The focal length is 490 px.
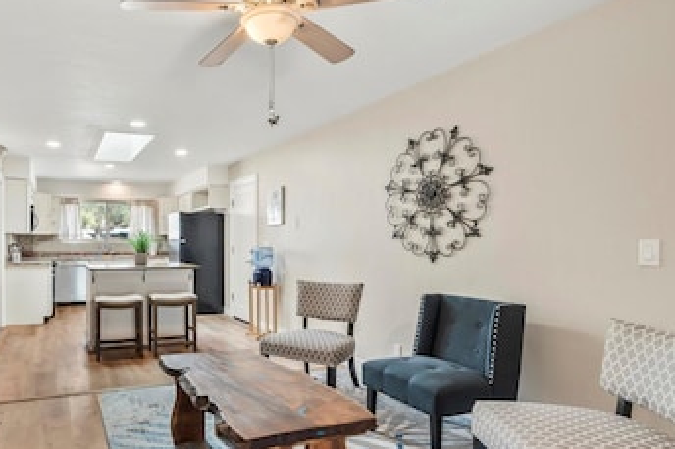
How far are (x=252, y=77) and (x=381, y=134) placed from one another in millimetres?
1317

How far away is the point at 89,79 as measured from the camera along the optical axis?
3086 millimetres

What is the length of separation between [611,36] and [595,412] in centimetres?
177

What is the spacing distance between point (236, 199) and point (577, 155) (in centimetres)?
497

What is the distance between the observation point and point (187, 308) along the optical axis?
16.2 feet

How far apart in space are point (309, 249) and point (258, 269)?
0.85 meters

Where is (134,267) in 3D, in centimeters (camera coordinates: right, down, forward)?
(-222, 47, 489)

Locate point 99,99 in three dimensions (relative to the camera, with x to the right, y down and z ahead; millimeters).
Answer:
(-1916, -1006, 3531)

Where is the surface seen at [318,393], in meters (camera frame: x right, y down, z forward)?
(-0.12, 0.77, 2.27)

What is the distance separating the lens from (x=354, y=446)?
9.43ft

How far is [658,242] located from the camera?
2.57m

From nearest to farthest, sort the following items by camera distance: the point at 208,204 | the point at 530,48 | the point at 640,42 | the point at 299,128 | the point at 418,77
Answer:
the point at 640,42, the point at 530,48, the point at 418,77, the point at 299,128, the point at 208,204

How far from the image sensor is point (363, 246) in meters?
4.45

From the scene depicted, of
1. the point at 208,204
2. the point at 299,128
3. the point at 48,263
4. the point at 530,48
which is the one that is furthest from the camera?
the point at 208,204

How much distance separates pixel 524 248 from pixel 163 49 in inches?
95.2

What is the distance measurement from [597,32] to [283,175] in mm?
3578

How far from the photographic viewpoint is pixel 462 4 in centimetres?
255

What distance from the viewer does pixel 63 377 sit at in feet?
12.1

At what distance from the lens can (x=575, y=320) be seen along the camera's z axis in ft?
9.53

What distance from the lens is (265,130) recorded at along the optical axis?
504cm

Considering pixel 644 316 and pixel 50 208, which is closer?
pixel 644 316

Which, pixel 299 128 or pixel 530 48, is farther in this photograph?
pixel 299 128

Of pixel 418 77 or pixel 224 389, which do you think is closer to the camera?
pixel 224 389
